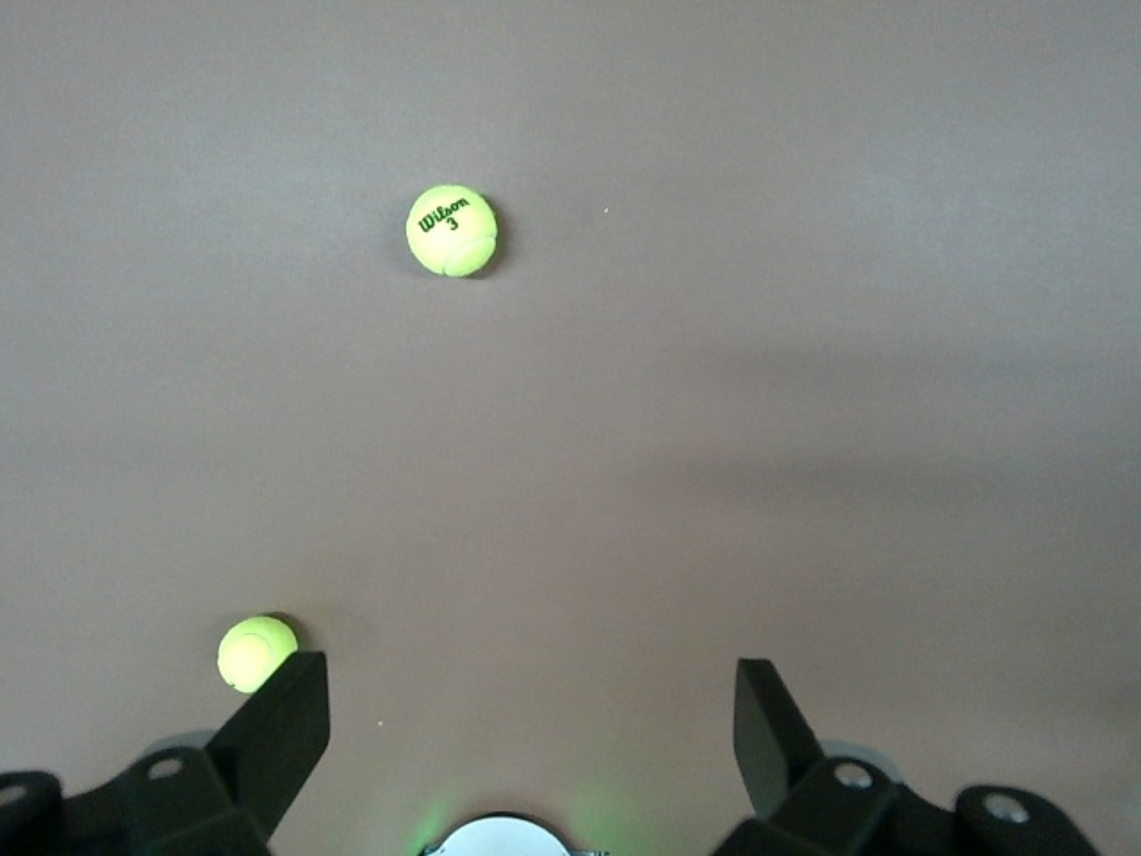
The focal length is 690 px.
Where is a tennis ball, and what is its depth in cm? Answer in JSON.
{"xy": [450, 230], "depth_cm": 51.3}
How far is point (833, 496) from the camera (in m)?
0.618
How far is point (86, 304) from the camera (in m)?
0.594
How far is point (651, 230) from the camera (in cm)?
56.8
